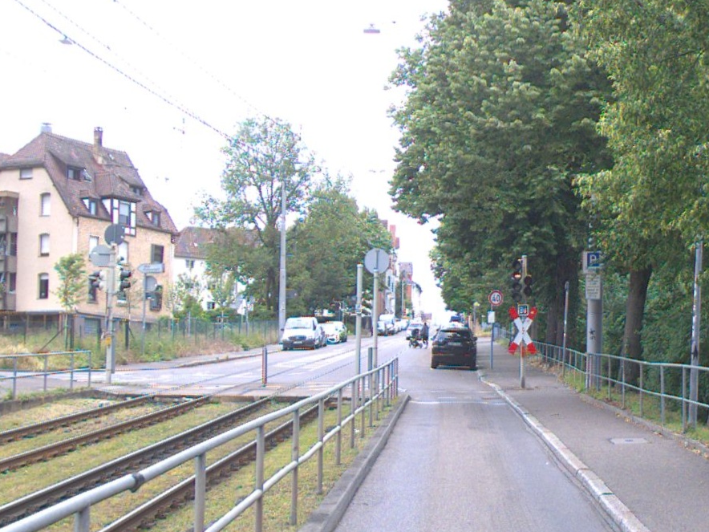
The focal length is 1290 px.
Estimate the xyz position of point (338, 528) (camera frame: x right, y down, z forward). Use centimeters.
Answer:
(-12, 200, 1035)

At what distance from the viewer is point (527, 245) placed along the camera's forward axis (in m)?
41.2

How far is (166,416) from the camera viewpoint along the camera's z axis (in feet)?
91.8

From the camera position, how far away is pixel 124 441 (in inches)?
909

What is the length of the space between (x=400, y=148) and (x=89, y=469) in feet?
100

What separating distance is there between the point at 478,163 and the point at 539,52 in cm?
289

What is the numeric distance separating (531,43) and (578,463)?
12.8m

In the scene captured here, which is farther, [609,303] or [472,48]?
[609,303]

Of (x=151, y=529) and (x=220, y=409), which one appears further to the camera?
(x=220, y=409)

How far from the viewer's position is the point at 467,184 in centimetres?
2812

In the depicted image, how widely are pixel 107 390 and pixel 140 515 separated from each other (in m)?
19.9

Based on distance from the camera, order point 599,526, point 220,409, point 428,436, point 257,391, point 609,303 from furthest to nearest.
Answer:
point 609,303, point 257,391, point 220,409, point 428,436, point 599,526

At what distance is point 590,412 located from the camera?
2401cm

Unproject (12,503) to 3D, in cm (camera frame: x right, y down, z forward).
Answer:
(-404, 270, 1582)

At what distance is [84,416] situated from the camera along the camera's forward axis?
2786 cm

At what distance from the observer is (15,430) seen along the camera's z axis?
25.3 meters

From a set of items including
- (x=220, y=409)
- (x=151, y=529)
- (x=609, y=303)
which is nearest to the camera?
(x=151, y=529)

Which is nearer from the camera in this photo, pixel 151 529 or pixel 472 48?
pixel 151 529

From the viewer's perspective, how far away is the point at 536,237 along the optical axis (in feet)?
135

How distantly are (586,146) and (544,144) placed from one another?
2689 mm

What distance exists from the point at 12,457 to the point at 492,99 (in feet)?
36.8

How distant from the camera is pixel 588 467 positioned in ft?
46.8

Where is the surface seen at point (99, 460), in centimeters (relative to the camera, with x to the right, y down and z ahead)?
(-386, 284, 2016)
